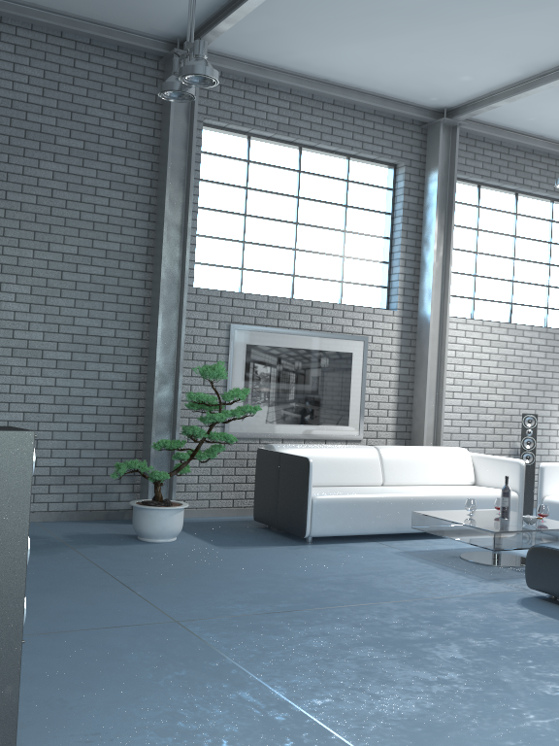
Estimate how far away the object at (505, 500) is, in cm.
641.3
